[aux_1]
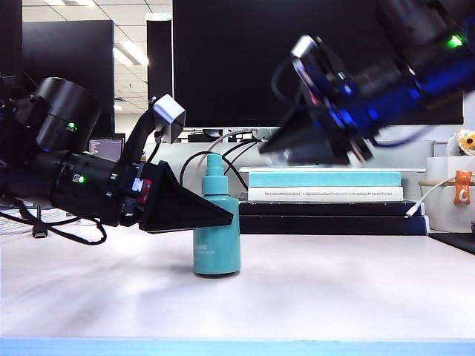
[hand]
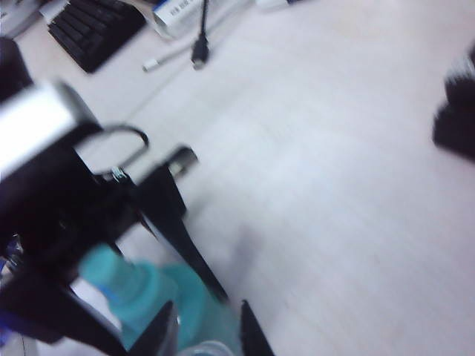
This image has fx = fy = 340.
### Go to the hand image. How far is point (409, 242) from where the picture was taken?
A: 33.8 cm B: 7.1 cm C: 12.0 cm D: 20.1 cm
D

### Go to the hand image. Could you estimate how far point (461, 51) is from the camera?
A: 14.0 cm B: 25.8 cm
B

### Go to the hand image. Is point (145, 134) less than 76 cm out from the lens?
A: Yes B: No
A

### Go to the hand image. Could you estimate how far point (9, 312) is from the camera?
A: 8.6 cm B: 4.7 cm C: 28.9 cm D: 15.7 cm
D

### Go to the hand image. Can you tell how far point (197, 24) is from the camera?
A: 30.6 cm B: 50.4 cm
B

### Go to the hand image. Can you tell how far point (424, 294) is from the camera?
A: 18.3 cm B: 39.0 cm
A

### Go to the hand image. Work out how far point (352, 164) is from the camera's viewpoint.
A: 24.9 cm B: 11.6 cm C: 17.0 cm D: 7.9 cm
A

